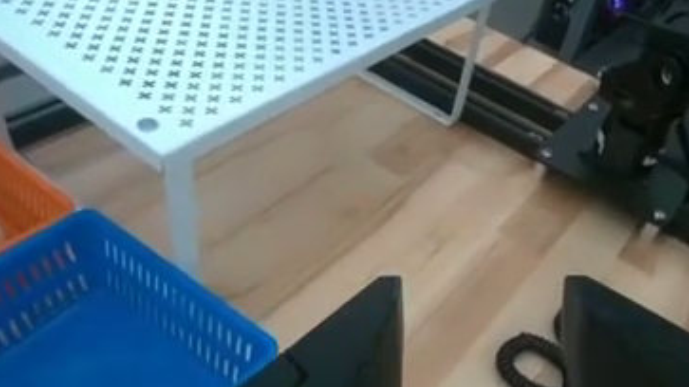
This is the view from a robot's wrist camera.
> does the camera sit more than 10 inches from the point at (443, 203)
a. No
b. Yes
b
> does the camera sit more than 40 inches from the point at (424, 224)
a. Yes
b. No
b
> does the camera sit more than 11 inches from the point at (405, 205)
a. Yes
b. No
a
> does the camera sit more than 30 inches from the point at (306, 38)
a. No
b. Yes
a
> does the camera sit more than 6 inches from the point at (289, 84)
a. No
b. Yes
b
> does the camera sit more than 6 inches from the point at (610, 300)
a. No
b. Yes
a
